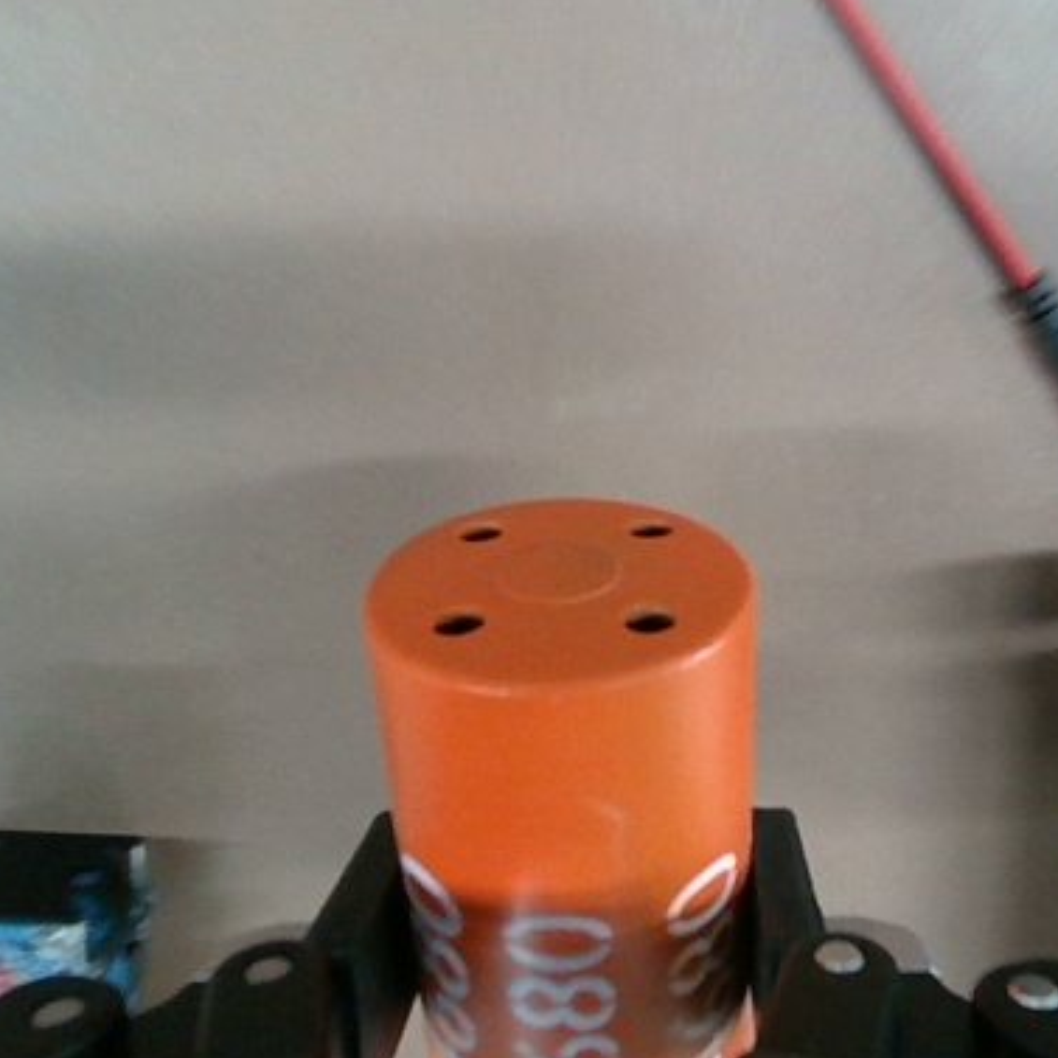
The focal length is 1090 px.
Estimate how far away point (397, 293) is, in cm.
19.9
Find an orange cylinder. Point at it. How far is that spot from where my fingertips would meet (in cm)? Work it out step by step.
Where the fingertips would meet: at (586, 869), depth ≈ 16.4 cm
Orange cylinder: at (568, 641), depth ≈ 11.2 cm
Forward = object depth - fingertip depth = 11.2 - 16.4 = -5.2 cm
Right of the fingertips ≈ 0.1 cm
Down from the fingertips ≈ -4.3 cm
Distance = √(forward² + right² + down²) = √((-5.2)² + 0.1² + (-4.3)²) = 6.7 cm
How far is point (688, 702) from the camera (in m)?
0.111
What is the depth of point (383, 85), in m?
0.188
